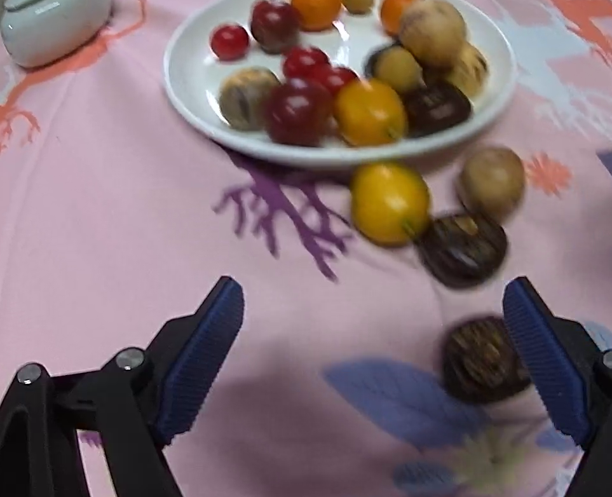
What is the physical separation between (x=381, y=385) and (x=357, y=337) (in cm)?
2.5

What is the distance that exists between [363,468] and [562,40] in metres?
0.387

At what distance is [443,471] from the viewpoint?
13.7 cm

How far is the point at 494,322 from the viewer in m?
0.151

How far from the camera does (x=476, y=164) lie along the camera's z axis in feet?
0.596

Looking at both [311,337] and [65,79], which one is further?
[65,79]

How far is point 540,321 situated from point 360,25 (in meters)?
0.301

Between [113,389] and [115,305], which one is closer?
[113,389]

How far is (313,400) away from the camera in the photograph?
0.523ft

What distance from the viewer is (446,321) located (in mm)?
171

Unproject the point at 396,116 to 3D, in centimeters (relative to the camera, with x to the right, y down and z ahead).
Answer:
(4.6, -6.8, 18.9)

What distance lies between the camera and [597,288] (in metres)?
0.167

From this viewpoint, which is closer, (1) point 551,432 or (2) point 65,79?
(1) point 551,432

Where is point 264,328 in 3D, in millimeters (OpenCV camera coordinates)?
(-20, 37, 178)

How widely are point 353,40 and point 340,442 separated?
28.6 cm

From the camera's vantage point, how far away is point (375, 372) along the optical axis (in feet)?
0.535

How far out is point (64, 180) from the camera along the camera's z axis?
0.747ft
